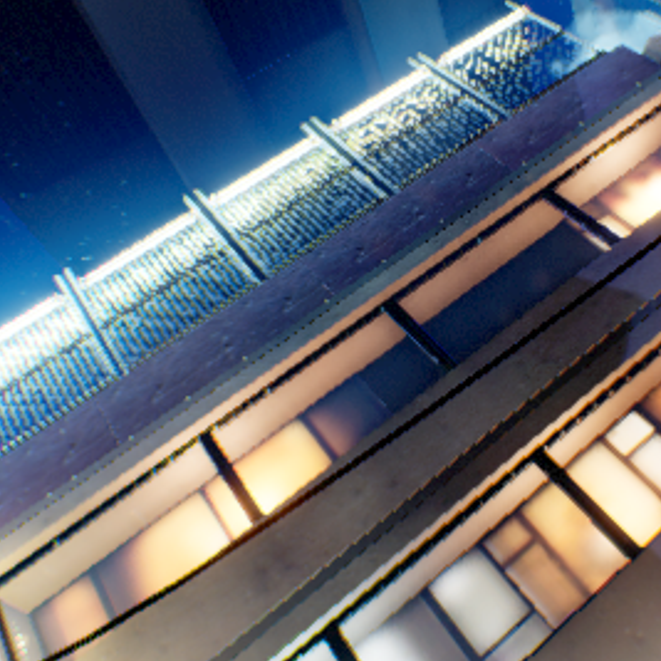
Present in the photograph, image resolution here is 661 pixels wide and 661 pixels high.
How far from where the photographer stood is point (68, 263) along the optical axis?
2507 centimetres

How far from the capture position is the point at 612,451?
926cm

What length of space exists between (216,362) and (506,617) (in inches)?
187

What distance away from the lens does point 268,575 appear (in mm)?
8732

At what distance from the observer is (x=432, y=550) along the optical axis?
8.81 m

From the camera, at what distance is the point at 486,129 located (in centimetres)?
1194

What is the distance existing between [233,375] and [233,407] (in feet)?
1.32

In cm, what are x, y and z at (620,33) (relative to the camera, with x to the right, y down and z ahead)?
(1150, -1183, 2921)

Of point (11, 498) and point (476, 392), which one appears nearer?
point (476, 392)

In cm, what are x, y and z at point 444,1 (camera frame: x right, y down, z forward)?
(384, -1105, 2551)

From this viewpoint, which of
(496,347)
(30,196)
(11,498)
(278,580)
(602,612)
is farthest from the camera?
(30,196)

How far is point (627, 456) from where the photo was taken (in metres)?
9.16

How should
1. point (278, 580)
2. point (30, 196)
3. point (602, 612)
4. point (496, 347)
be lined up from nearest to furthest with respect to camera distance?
point (602, 612) → point (278, 580) → point (496, 347) → point (30, 196)

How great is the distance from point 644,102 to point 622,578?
7.09 m

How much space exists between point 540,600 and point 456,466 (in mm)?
1708

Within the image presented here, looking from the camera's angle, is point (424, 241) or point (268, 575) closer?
point (268, 575)

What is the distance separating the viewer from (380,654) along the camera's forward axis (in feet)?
29.2

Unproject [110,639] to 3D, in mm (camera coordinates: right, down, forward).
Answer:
(-2137, 3113, 8915)

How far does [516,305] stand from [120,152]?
1574 cm

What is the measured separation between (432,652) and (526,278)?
16.9 feet

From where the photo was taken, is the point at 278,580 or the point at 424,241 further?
the point at 424,241

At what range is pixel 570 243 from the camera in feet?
37.1

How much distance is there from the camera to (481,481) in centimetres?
851
